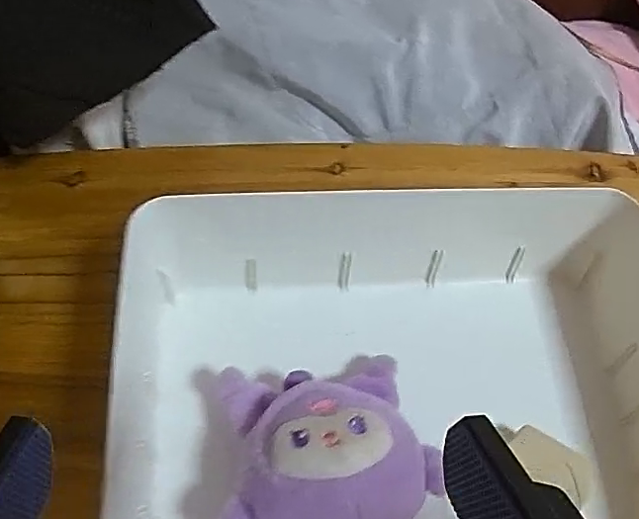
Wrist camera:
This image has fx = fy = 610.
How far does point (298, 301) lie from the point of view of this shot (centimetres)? I'd say 36 cm.
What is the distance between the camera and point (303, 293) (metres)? About 0.37 m.
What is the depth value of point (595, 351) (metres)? It's 0.35 m away.
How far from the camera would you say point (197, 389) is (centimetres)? The depth is 32 cm.
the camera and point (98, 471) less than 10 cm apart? no
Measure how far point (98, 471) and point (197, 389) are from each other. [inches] Around 3 in.
